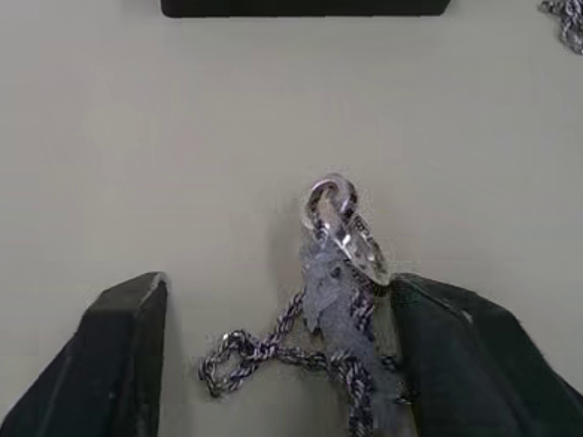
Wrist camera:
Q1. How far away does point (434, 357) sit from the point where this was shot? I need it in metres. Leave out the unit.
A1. 0.080

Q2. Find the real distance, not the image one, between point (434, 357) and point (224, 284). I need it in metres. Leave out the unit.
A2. 0.041

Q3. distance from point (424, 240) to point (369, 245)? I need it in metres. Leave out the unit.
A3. 0.016

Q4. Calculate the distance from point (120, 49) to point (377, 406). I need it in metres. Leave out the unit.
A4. 0.092

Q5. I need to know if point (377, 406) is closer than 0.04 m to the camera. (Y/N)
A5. N

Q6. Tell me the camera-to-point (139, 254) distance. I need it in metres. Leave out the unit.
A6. 0.106

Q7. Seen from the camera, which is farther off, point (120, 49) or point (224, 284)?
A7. point (120, 49)

